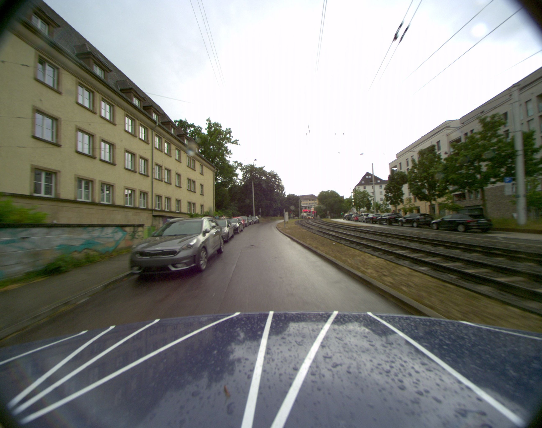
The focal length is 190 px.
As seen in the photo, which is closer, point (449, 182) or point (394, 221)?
point (449, 182)

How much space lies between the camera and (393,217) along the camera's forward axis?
24764mm

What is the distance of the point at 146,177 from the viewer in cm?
2166

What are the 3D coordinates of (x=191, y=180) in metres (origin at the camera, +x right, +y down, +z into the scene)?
(-13.38, -5.84, 31.63)

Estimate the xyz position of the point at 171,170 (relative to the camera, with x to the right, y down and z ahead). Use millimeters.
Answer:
(-13874, -6263, 26285)

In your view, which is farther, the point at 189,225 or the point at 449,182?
the point at 449,182

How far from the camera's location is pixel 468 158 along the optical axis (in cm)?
1586

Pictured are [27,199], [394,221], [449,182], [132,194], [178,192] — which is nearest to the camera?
[27,199]

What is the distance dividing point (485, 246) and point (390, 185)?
23.3 metres

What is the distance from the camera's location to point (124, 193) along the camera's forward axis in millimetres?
18691

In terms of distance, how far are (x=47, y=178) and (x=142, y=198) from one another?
7758mm

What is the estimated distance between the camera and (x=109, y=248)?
7121mm

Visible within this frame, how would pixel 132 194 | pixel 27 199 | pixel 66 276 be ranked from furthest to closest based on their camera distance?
pixel 132 194, pixel 27 199, pixel 66 276

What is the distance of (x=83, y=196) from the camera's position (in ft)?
49.7

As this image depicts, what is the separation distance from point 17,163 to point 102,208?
559 cm

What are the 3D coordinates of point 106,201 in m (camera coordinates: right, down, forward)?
(-14.86, -1.29, 17.11)

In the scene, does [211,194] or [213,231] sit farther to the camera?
[211,194]

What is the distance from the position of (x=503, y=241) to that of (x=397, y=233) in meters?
5.23

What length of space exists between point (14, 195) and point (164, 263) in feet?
46.0

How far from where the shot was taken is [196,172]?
33.3m

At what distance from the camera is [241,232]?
18860 millimetres

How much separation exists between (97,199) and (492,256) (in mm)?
24173

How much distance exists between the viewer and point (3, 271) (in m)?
4.10
